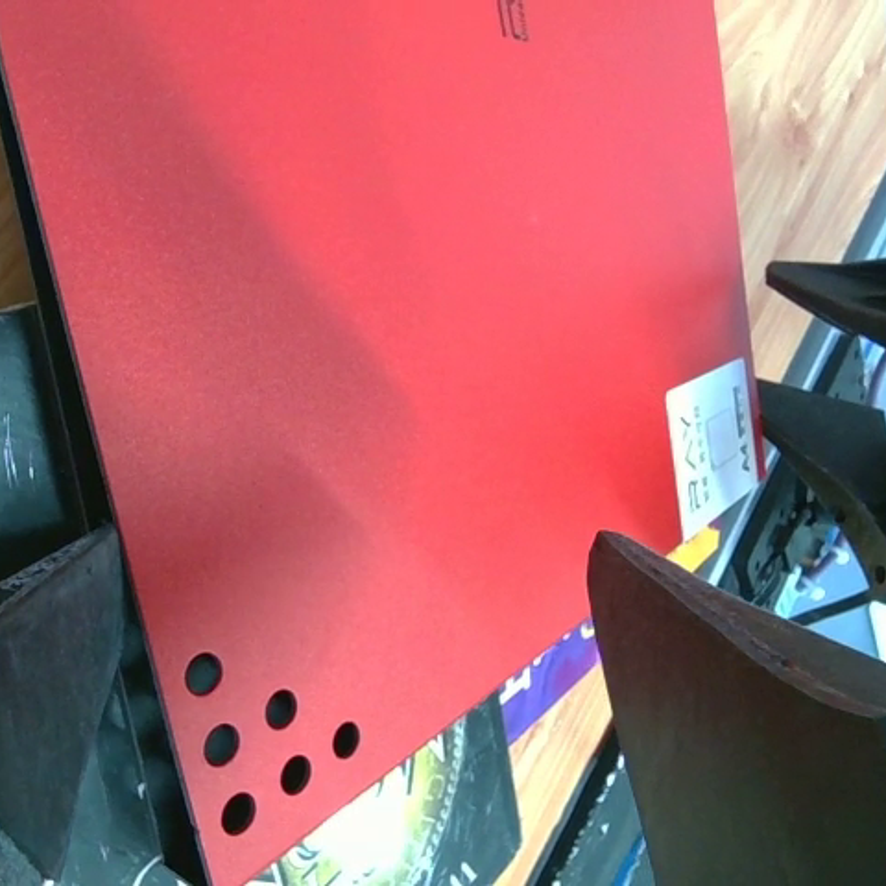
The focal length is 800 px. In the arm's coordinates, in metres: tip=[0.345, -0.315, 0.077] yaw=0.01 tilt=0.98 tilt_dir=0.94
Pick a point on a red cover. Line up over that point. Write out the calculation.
Red cover: at (383, 198)
Where the gripper would land: (284, 520)
Offset right in the image ≈ 0.034 m
Offset up in the image ≈ 0.070 m
Image right, in the arm's axes = (cos(yaw), sin(yaw)) = (cos(0.01), sin(0.01)) = (1.000, 0.010)
Image up, in the arm's axes = (-sin(yaw), cos(yaw)) = (-0.010, 1.000)
Move = offset right × image right + offset up × image up = 0.034 × (1.000, 0.010) + 0.070 × (-0.010, 1.000) = (0.033, 0.070) m
Goal = tip + move = (0.345, -0.315) + (0.033, 0.070) = (0.378, -0.245) m
Length of the move = √(0.033² + 0.070²) = 0.077 m
Lined up before the move (within 0.02 m)? 0.077 ≥ 0.02, so no
